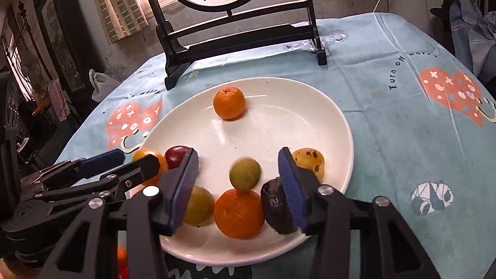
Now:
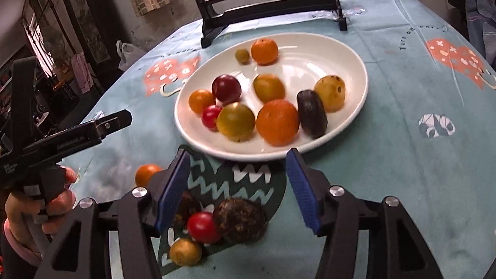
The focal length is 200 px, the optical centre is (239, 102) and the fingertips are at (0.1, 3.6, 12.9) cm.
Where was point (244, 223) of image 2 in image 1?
out of view
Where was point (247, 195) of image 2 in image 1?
out of view
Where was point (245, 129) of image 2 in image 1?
[204, 217]
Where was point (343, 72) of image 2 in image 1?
[323, 131]
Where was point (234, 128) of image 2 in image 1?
[189, 218]
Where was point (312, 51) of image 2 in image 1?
[286, 102]
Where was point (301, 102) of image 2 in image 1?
[265, 197]
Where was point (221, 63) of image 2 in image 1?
[179, 119]
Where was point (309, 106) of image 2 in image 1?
[275, 202]
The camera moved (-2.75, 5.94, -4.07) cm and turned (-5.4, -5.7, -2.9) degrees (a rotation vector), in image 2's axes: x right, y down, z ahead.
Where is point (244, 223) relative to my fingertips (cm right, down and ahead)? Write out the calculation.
Same point in image 1: out of view, so can't triangulate
Estimated depth: about 13.2 cm
Right of the camera: about 0.4 cm
Down from the camera: about 9.2 cm
From the fingertips = (right, down, depth) - fingertips = (0.4, 9.2, 13.2) - (0.1, 3.6, 12.9) = (0.3, 5.6, 0.3) cm
Would the fingertips close on that exact spot? no
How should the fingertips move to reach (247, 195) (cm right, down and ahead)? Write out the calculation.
Same point in image 1: out of view, so can't triangulate
Estimated depth: about 17.4 cm
Right of the camera: about 0.7 cm
Down from the camera: about 8.8 cm
From the fingertips = (right, down, depth) - fingertips = (0.7, 8.8, 17.4) - (0.1, 3.6, 12.9) = (0.6, 5.2, 4.5) cm
Would the fingertips close on that exact spot? no
